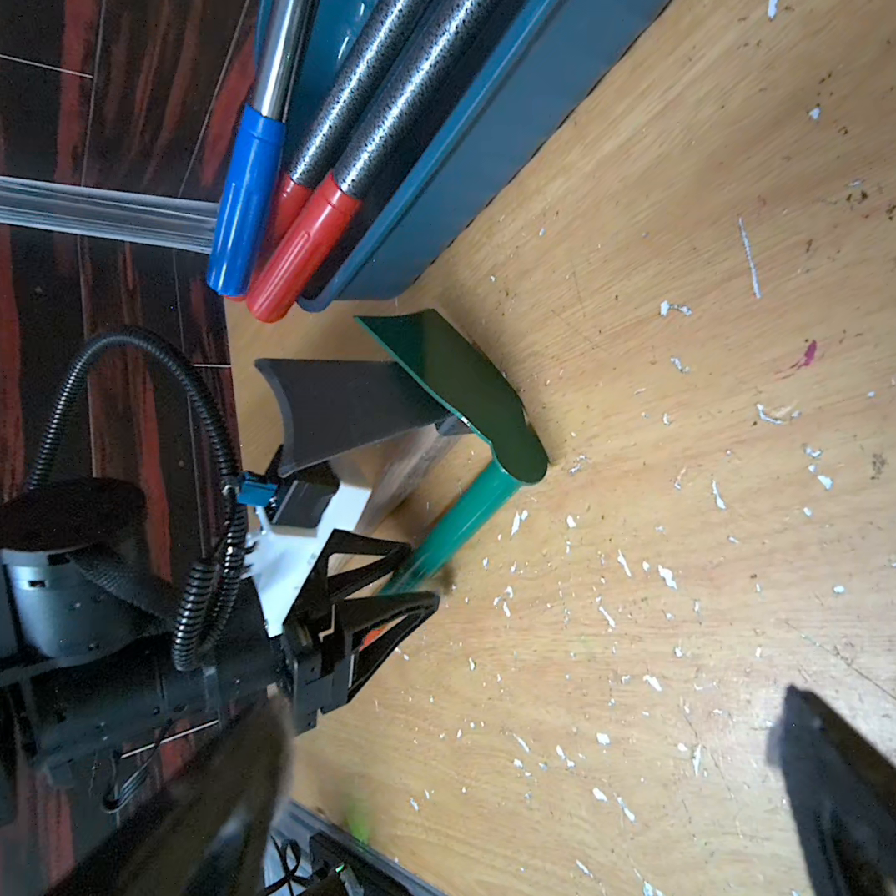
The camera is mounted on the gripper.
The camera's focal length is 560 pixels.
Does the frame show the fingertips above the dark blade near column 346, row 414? No.
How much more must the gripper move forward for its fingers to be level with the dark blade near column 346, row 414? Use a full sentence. Along the tool axis, the dark blade near column 346, row 414 sits beyond the tool tip by 0.192 metres.
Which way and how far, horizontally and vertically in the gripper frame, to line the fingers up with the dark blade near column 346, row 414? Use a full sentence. Aligning the claw with the dark blade near column 346, row 414 in the gripper frame takes 0.090 metres to the left and 0.043 metres down.
